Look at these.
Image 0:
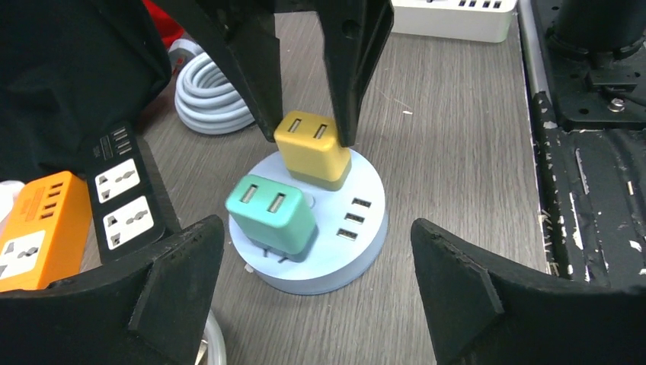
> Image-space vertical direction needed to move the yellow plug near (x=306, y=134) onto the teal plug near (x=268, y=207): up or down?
down
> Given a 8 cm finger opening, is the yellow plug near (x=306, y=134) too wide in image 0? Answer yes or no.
no
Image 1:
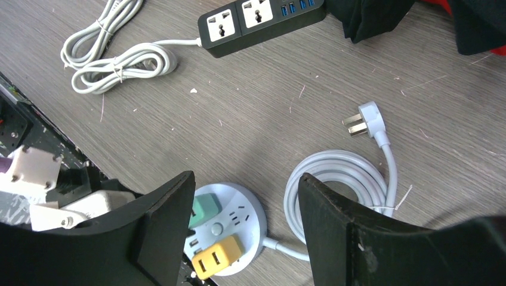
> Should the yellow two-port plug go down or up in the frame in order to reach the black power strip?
up
